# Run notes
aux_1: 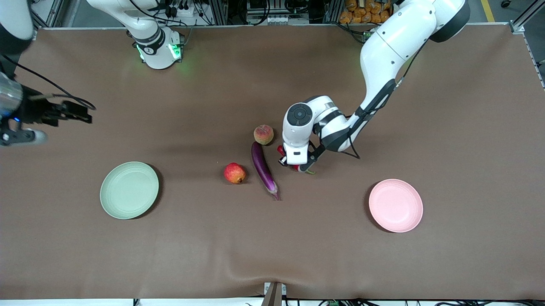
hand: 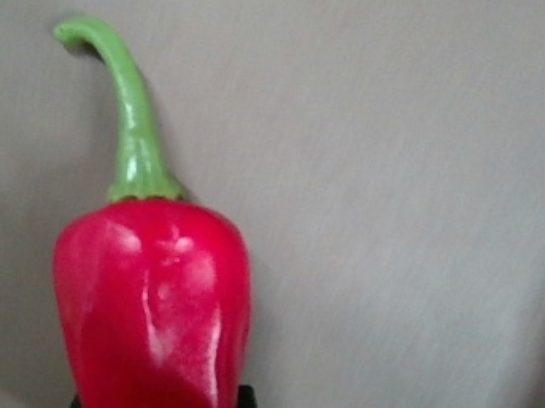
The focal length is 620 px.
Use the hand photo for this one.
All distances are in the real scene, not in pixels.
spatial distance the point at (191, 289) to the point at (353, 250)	6 centimeters
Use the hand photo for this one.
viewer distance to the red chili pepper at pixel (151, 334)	12 centimeters
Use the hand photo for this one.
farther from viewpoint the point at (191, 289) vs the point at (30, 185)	the point at (30, 185)
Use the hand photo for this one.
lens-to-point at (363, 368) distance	16 centimeters
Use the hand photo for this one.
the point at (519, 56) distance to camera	16 centimeters
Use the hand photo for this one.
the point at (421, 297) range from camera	17 centimeters
